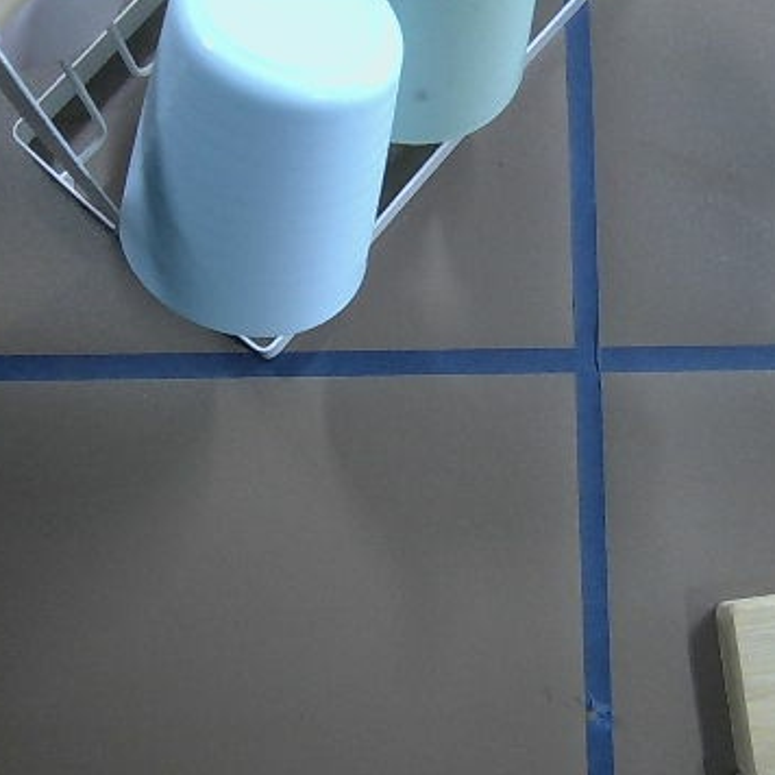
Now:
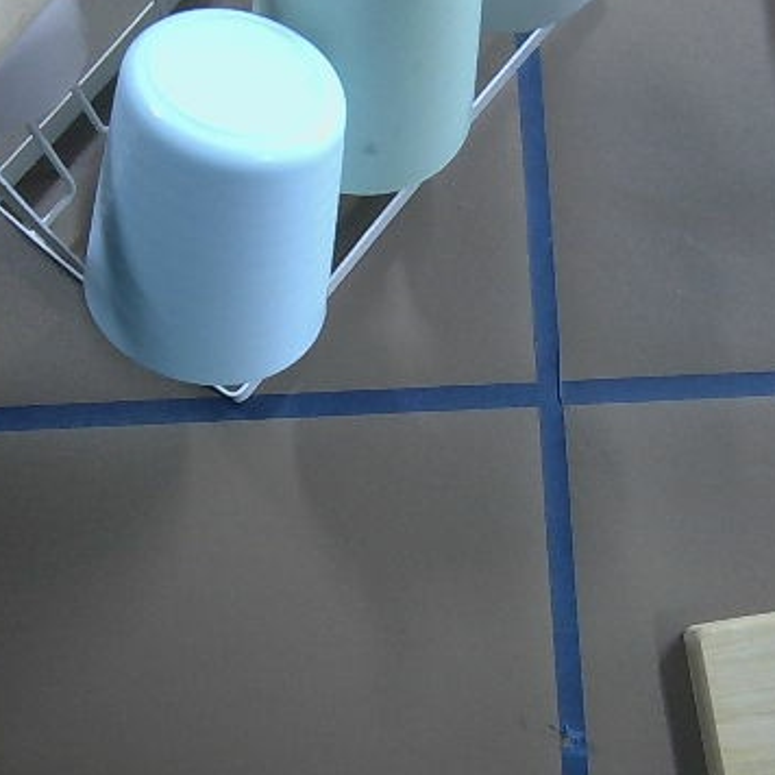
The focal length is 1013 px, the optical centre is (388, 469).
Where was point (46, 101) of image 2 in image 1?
[82, 37]
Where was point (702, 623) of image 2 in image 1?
[735, 599]
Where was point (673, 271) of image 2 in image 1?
[718, 237]
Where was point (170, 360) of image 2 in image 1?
[207, 308]
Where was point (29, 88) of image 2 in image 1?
[65, 21]
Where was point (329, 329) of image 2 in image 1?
[366, 285]
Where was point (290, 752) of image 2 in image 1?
[311, 716]
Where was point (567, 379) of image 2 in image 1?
[605, 346]
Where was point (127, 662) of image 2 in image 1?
[147, 620]
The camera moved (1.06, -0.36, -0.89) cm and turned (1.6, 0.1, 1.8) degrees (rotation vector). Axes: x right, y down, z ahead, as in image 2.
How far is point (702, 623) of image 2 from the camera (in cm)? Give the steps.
Same point in image 1: (735, 599)
Lens distortion: small
Corrected for the turn = (735, 599) rotated by (-1.6, -0.1, -1.8) degrees = (739, 617)
Parallax in x = 739 - 702 = 37 px
Pixels from centre = 739 - 388 = 351 px
Depth = (focal length * move right - pixels from centre * move ahead) / parallax = (1013 * 1.06 - 351 * (-0.89)) / 37 = (1073.78 - (-312.39)) / 37 = 1386.17 / 37 = 37.5 cm
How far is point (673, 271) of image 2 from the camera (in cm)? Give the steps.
Same point in image 1: (718, 237)
Lens distortion: small
Corrected for the turn = (718, 237) rotated by (-1.6, -0.1, -1.8) degrees = (707, 257)
Parallax in x = 707 - 673 = 34 px
Pixels from centre = 707 - 388 = 319 px
Depth = (focal length * move right - pixels from centre * move ahead) / parallax = (1013 * 1.06 - 319 * (-0.89)) / 34 = (1073.78 - (-283.91)) / 34 = 1357.69 / 34 = 39.9 cm
